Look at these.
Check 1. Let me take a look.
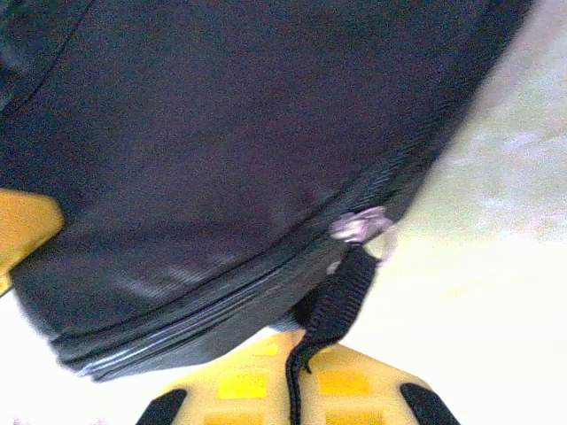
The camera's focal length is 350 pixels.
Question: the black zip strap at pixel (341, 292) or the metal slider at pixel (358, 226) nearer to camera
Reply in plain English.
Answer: The nearer to the camera, of the black zip strap at pixel (341, 292) and the metal slider at pixel (358, 226), is the black zip strap.

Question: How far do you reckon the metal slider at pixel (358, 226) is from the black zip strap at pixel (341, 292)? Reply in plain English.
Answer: The direct distance between the metal slider at pixel (358, 226) and the black zip strap at pixel (341, 292) works out to 4.8 centimetres.

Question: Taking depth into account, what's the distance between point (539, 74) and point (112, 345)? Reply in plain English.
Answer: distance from point (539, 74) to point (112, 345) is roughly 20.5 centimetres

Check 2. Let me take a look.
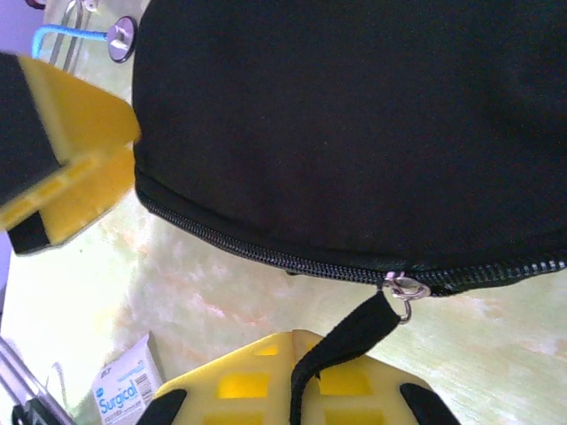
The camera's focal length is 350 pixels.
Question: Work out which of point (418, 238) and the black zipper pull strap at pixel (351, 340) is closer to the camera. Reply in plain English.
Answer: Out of point (418, 238) and the black zipper pull strap at pixel (351, 340), closest to the camera is the black zipper pull strap at pixel (351, 340).

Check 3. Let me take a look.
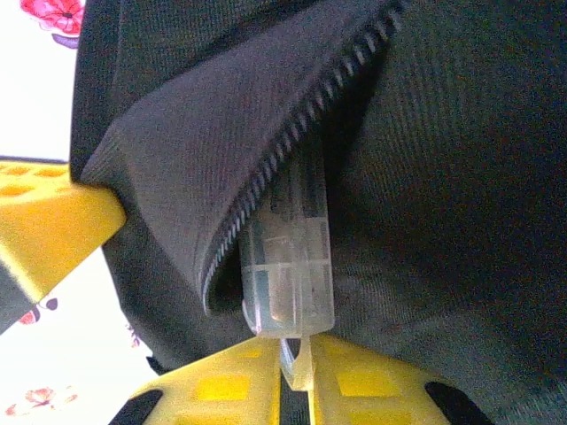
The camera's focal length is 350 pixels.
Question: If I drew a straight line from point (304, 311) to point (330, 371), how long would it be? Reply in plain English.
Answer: Between point (304, 311) and point (330, 371), the distance is 1.4 centimetres.

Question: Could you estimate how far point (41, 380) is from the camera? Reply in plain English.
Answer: The range from the camera to point (41, 380) is 61.0 centimetres.

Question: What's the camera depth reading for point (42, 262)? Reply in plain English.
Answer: Point (42, 262) appears at a camera distance of 10.5 centimetres.

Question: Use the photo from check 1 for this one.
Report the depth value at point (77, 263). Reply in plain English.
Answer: Measured from the camera, point (77, 263) is 15.6 centimetres away.

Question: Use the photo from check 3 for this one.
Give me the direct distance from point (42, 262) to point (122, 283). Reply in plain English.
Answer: The direct distance between point (42, 262) and point (122, 283) works out to 3.0 centimetres.

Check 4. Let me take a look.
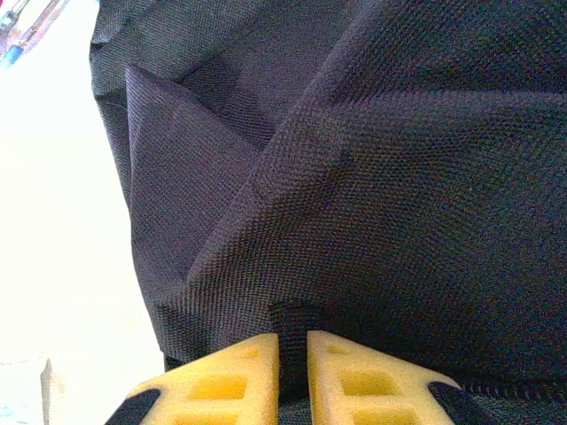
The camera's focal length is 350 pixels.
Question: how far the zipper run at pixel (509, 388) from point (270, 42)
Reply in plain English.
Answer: The straight-line distance between the zipper run at pixel (509, 388) and point (270, 42) is 14.5 centimetres.

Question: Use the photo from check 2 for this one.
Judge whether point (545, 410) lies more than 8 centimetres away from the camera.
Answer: yep

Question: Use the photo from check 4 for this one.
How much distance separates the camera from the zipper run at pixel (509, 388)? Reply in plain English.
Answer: Along the camera's viewing axis, the zipper run at pixel (509, 388) is 8.5 centimetres out.

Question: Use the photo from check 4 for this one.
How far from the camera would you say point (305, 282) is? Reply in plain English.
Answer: Along the camera's viewing axis, point (305, 282) is 9.2 centimetres out.

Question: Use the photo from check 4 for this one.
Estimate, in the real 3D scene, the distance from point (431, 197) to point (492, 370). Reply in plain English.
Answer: A straight line from point (431, 197) to point (492, 370) would be 4.9 centimetres long.

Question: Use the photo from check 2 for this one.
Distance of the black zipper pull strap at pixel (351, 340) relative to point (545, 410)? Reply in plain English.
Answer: Between point (545, 410) and the black zipper pull strap at pixel (351, 340), the distance is 13.8 centimetres.

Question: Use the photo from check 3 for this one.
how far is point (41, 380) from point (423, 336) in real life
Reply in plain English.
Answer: The distance of point (423, 336) from point (41, 380) is about 74.7 centimetres.

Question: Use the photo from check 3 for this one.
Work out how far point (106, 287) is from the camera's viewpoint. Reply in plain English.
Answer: Point (106, 287) has a depth from the camera of 63.8 centimetres.

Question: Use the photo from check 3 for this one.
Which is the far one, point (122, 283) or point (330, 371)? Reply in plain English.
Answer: As for point (122, 283) and point (330, 371), the farther away is point (122, 283).

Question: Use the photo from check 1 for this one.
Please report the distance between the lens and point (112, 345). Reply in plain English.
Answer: In camera coordinates, point (112, 345) has a depth of 13.2 centimetres.

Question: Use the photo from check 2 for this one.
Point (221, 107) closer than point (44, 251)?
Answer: yep

